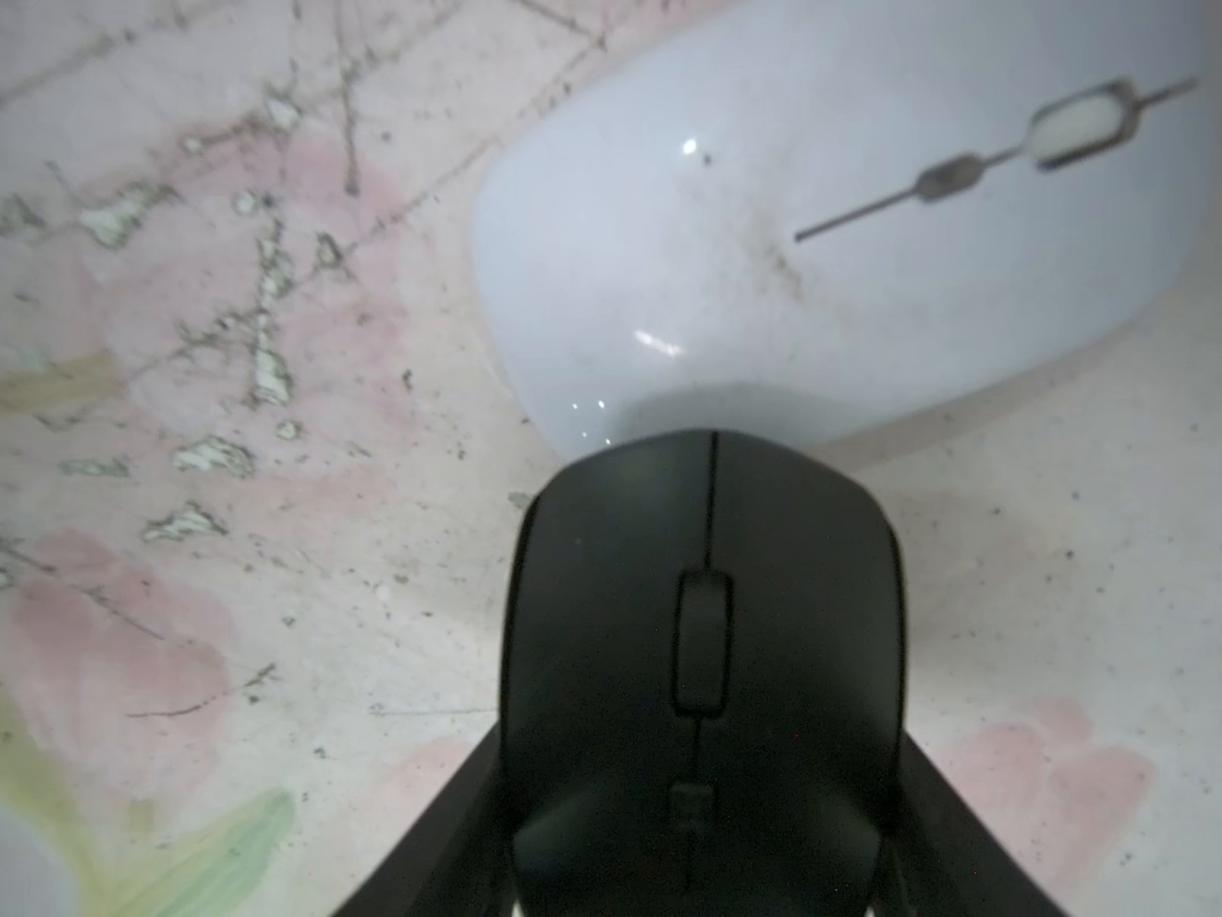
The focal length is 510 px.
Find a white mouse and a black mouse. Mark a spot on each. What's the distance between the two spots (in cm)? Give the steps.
White mouse: pixel (664, 310), depth ≈ 7.3 cm
Black mouse: pixel (704, 689), depth ≈ 6.5 cm
Offset across the image ≈ 4.7 cm
Depth offset = 7.3 - 6.5 = 0.8 cm
Distance = √(offset across the image² + depth offset²) = √(4.7² + 0.8²) = 4.8 cm
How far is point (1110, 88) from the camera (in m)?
0.064
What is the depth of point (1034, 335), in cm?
7.2
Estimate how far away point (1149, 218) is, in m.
0.070
